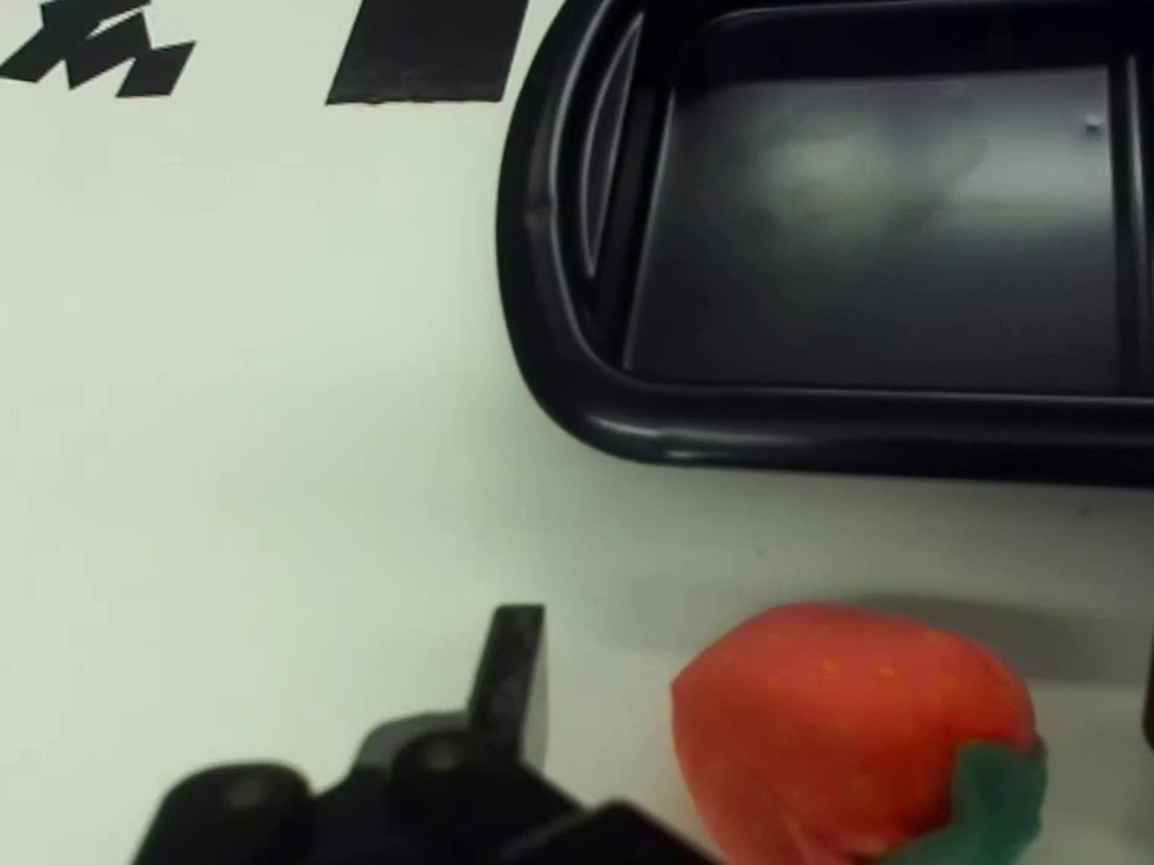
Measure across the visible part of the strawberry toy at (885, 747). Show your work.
True size ≈ 5.4 cm
Edge pixels: (674, 758), (1040, 740)
Size in pixels = √((1040 - 674)² + (758 - 740)²) = 366 px
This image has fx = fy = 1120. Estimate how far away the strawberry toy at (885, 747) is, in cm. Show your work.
Distance = focal length × true size / size in pixels = 1120 × 5.4 / 366 = 16.5 cm
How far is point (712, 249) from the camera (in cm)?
24.6
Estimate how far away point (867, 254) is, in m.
0.237
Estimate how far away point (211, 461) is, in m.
0.249
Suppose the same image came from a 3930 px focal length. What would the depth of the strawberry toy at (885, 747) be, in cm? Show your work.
Distance = focal length × true size / size in pixels = 3930 × 5.4 / 366 = 58.0 cm
